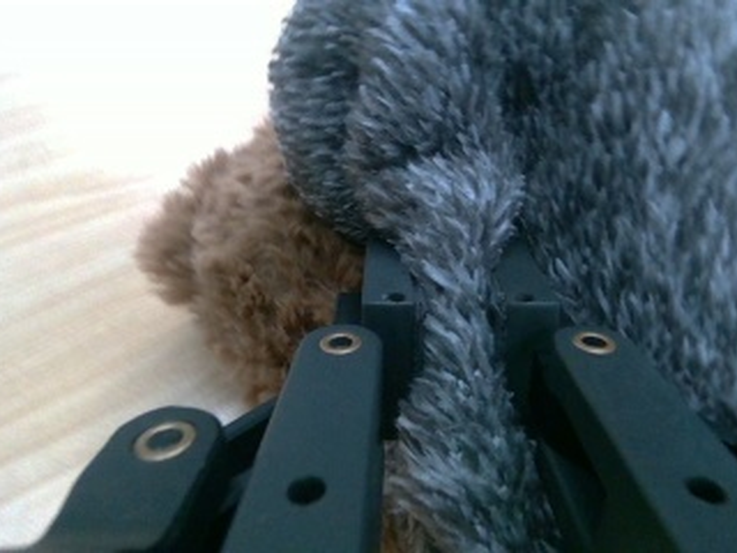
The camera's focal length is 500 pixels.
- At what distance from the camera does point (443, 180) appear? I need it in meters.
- around 0.093 m
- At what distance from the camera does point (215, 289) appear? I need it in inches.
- around 5.8 in
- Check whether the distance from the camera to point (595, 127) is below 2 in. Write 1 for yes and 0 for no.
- 0
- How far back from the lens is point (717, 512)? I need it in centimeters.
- around 4.5 cm
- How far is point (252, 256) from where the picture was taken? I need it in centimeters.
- around 13.9 cm
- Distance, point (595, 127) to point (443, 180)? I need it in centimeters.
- around 2.9 cm
